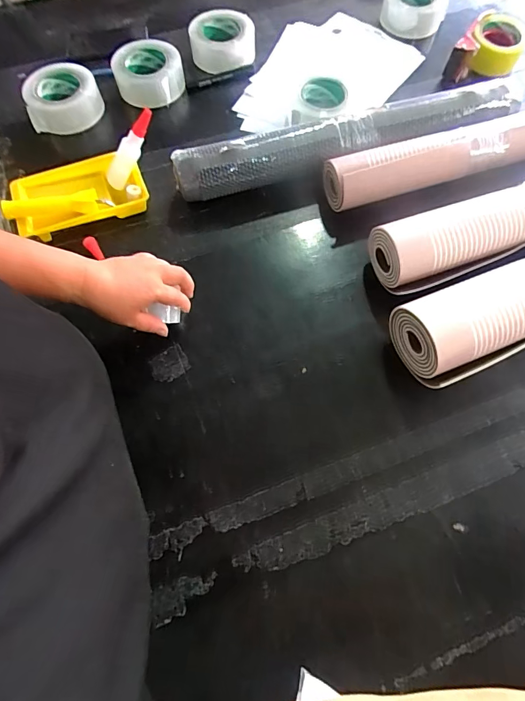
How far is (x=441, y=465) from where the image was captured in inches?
19.88

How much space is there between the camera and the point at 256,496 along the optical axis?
0.493 metres

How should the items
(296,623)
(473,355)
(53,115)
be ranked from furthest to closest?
(53,115)
(473,355)
(296,623)

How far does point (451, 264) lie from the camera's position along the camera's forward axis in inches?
22.23

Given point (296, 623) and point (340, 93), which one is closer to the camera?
point (296, 623)

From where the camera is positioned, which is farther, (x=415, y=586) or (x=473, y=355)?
(x=473, y=355)

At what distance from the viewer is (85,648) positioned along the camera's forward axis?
0.603ft

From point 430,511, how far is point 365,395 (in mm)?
162

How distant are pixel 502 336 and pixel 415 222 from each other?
0.213 meters

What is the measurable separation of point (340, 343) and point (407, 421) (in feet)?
0.456

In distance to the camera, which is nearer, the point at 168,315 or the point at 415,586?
the point at 415,586

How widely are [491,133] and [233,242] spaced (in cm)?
45.6

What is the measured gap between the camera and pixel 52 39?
3.068 ft

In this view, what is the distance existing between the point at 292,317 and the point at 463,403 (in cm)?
26.4

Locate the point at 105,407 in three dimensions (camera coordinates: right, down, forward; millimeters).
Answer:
(-135, 49, 344)

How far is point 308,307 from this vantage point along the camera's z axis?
1.968ft

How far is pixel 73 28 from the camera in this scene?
0.941 meters

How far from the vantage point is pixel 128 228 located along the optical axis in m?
0.670

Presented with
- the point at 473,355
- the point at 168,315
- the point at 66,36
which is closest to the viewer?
the point at 473,355

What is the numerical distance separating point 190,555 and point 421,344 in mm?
385

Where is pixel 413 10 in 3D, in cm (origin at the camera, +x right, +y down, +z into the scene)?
(32.3, -72.4, 84.2)

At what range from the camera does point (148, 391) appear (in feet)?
1.803

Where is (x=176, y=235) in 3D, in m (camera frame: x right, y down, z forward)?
(-0.142, -0.188, 0.653)
